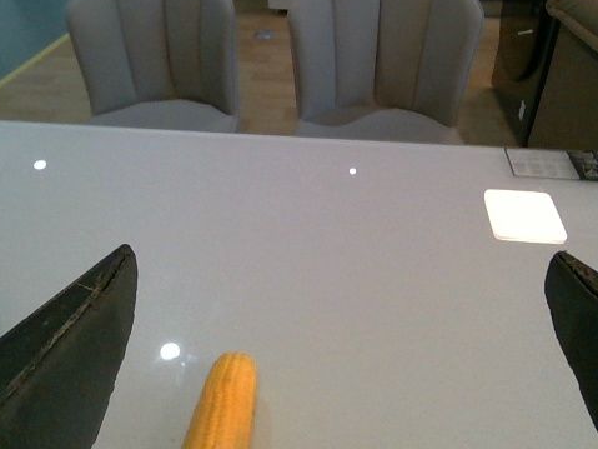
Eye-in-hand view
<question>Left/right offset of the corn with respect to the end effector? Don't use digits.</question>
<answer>Left: sixty-seven millimetres.</answer>
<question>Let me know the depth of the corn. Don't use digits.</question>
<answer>Three hundred seventy-four millimetres.</answer>
